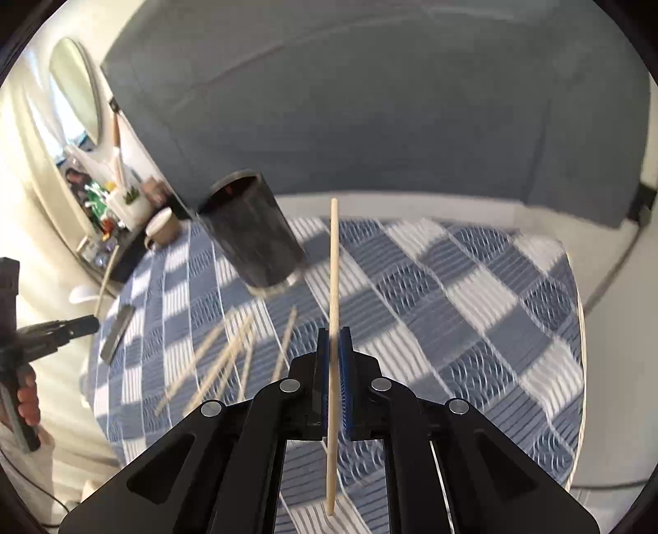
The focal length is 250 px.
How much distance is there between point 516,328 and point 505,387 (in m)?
0.076

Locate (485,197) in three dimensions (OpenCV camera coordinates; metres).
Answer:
(0.269, -0.130, 0.362)

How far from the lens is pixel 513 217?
33.9cm

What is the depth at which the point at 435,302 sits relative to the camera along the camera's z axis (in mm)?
298

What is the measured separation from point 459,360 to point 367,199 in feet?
1.098

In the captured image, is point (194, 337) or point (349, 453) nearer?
point (349, 453)

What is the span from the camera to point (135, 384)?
343mm

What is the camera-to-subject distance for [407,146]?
35.1cm

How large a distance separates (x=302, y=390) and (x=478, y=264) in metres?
0.323

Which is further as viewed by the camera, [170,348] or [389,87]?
[170,348]

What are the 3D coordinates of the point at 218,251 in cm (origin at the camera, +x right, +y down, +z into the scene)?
(-23.6, -4.6, 50.9)

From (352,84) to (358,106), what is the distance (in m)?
0.039

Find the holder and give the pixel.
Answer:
[251, 230]

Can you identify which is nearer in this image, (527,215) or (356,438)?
(356,438)

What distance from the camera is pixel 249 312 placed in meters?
0.377

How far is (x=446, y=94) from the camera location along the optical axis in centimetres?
25.4

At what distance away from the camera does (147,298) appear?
1.616ft

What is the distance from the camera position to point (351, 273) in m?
0.367
